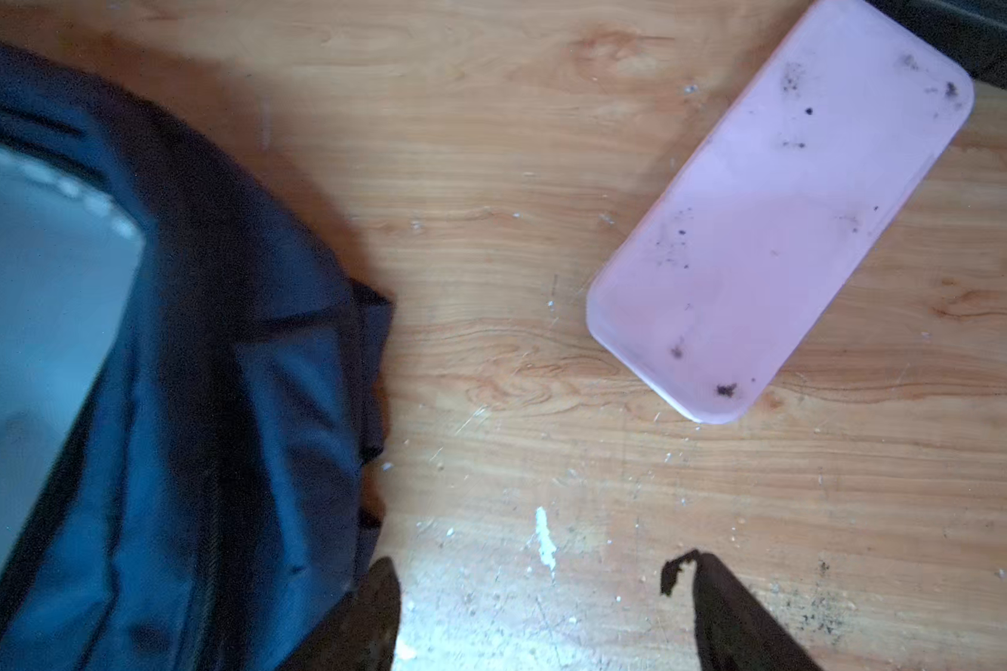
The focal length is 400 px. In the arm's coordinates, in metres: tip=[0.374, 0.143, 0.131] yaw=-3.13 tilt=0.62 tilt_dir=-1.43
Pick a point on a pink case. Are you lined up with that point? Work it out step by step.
Pink case: at (748, 245)
Spot straight below the gripper: (563, 482)
Gap right in the image: about 0.089 m
Gap up in the image: about 0.106 m
Image right, in the arm's axes = (cos(yaw), sin(yaw)) = (cos(-3.13), sin(-3.13)) = (-1.000, -0.012)
Image up, in the arm's axes = (-sin(yaw), cos(yaw)) = (0.012, -1.000)
Move = gap right * image right + gap up * image up = 0.089 * (-1.000, -0.012) + 0.106 * (0.012, -1.000) = (-0.088, -0.107) m
New position = tip + move = (0.374, 0.143) + (-0.088, -0.107) = (0.286, 0.036) m
Length of the move = sqrt((-0.088)^2 + (-0.107)^2) = 0.139 m
Lined up (within 0.02 m)? 0.139 >= 0.02, so no
